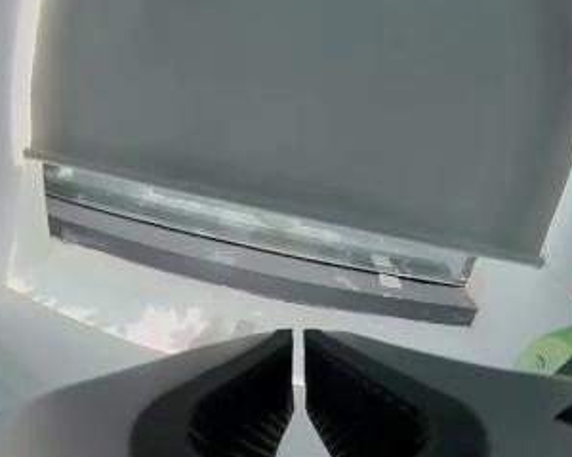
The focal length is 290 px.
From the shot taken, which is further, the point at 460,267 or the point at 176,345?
the point at 460,267

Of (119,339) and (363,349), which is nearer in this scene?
(363,349)

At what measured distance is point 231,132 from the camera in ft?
0.989

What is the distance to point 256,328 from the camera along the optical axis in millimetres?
425

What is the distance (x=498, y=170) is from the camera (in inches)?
11.36

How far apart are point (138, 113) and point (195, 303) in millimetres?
293

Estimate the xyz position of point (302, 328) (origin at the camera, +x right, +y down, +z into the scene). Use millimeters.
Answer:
(25, 157, 442)

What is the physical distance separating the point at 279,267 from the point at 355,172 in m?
0.251

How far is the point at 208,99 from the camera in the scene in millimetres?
289

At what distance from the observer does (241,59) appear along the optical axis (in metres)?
0.268

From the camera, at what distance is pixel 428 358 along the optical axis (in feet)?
0.265

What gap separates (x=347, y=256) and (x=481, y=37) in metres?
0.440

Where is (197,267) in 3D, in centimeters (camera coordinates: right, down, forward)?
(-15.2, 6.9, 48.5)

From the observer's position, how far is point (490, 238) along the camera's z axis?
12.76 inches

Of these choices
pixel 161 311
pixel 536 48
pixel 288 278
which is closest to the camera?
pixel 536 48

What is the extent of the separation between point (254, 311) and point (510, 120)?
442 millimetres

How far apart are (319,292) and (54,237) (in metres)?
0.520

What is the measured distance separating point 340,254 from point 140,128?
42.4 cm

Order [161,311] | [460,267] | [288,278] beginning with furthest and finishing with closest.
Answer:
[460,267]
[288,278]
[161,311]

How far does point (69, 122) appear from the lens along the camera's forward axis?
313 millimetres

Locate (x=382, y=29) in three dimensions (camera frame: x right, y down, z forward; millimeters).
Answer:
(99, -201, 242)

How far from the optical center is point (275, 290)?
0.488 m

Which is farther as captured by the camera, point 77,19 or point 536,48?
point 77,19
